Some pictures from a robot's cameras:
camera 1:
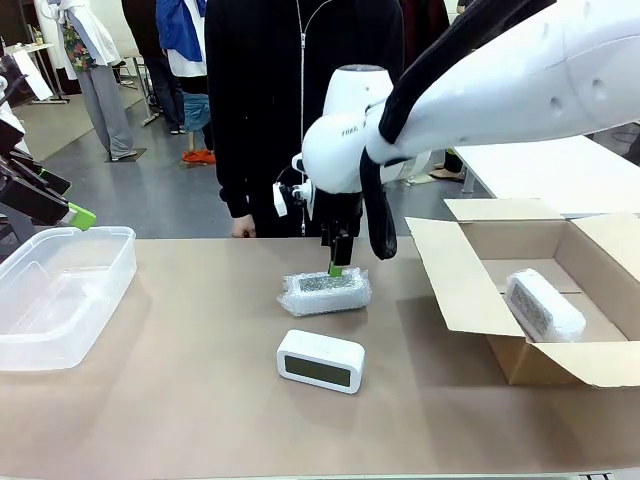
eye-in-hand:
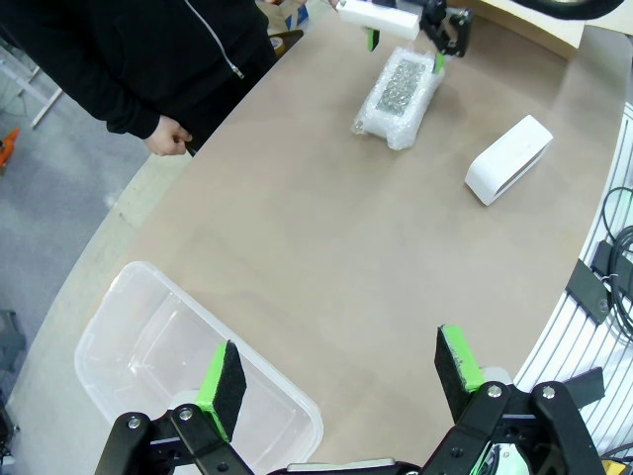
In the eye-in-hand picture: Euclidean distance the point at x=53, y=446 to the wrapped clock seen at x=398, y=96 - 237.0cm
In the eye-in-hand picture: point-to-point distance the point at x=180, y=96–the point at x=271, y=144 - 24.5cm
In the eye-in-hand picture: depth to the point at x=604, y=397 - 45.6cm
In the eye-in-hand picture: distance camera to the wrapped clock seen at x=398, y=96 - 47.5cm
